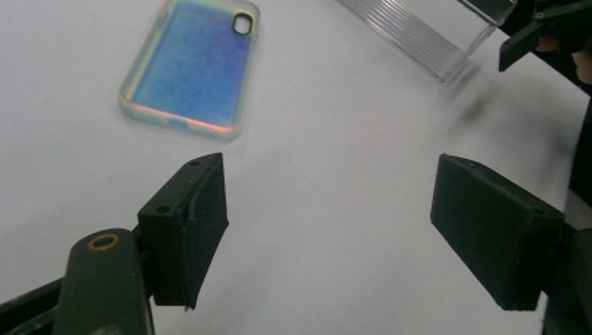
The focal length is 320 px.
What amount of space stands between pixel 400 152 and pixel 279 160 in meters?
0.105

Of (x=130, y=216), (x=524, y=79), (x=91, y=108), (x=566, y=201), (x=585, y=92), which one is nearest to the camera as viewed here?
(x=130, y=216)

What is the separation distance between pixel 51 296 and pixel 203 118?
154 mm

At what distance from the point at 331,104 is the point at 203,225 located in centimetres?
19.2

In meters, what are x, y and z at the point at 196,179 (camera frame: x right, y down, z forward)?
(-0.028, 0.003, 0.087)

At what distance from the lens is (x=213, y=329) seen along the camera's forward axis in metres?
0.147

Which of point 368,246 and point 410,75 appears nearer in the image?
point 368,246

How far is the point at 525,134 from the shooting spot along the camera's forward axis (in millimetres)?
334

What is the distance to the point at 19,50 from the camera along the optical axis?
19.0 centimetres

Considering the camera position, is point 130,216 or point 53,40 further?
point 53,40

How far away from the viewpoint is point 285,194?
19.8 centimetres

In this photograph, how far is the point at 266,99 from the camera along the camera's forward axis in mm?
236

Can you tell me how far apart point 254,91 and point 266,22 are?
0.296 feet

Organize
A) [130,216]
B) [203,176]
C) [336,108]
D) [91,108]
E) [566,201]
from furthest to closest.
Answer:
[566,201]
[336,108]
[91,108]
[130,216]
[203,176]

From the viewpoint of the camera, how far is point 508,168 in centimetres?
29.2

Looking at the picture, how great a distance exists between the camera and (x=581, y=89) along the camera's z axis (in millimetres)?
447

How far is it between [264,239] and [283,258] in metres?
0.015

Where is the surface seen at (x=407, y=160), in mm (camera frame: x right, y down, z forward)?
(89, -5, 251)

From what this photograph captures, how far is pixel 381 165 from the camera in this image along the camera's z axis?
23.9 cm

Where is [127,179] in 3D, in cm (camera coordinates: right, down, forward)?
(-9.1, 0.7, 17.0)

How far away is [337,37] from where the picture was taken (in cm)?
31.3

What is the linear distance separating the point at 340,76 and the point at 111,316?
0.859 ft

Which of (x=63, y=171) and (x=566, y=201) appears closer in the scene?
(x=63, y=171)
